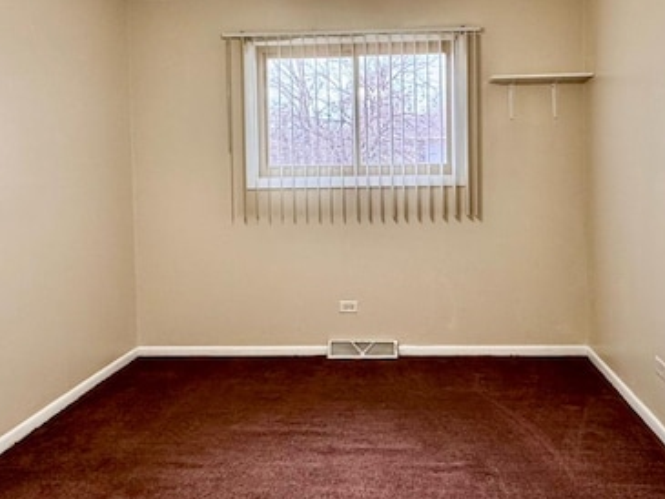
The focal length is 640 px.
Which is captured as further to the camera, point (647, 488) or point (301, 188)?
point (301, 188)

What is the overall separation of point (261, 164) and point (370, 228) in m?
0.85

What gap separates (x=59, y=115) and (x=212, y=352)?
72.6 inches

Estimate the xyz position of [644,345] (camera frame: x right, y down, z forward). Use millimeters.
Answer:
(1561, 478, 3103)

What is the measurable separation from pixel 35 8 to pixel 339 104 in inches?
70.6

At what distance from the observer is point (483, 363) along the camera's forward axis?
414 cm

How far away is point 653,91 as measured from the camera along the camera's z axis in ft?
9.42

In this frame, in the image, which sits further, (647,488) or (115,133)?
(115,133)

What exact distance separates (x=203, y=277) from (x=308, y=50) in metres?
1.70

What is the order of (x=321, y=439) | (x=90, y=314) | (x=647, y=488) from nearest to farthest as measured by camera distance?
1. (x=647, y=488)
2. (x=321, y=439)
3. (x=90, y=314)

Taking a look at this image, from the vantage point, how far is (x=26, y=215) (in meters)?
3.27

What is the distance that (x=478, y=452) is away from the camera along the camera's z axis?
2.87 metres

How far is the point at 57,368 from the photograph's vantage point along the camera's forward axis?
3.57 meters

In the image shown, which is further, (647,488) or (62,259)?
(62,259)

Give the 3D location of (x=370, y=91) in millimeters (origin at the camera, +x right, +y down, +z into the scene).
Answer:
(254, -1029, 4118)

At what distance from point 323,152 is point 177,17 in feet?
4.43

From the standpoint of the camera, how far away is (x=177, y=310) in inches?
178

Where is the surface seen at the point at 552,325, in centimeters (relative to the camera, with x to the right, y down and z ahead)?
(148, 51, 420)

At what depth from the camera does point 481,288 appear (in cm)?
424

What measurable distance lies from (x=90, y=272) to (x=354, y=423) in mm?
1828

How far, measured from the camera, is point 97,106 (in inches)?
156

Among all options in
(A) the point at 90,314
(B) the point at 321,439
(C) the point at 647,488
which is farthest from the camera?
(A) the point at 90,314

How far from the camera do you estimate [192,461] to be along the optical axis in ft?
9.57
